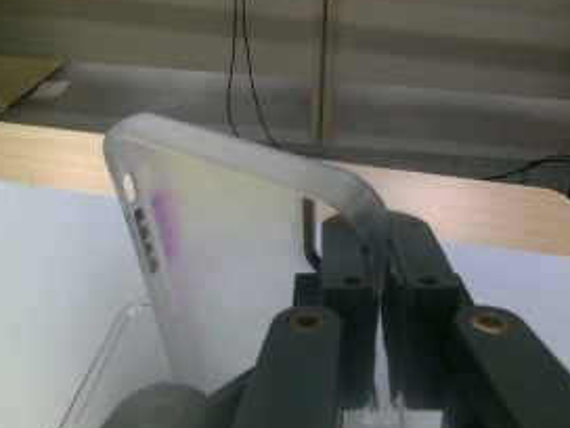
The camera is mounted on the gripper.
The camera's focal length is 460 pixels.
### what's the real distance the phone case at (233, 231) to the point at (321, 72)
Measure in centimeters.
136.9cm

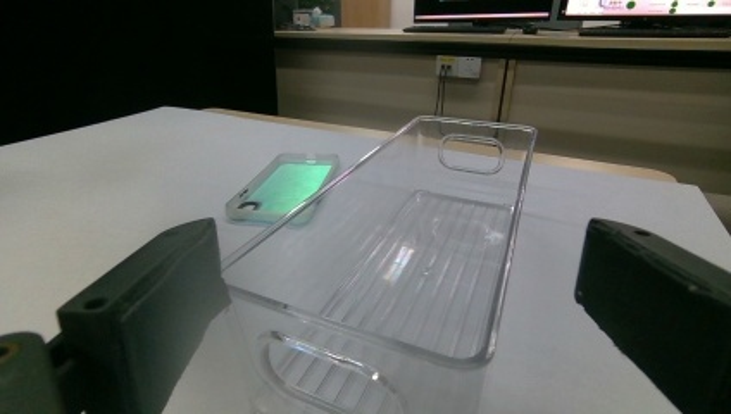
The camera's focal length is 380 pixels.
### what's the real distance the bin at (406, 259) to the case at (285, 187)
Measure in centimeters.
16.4cm

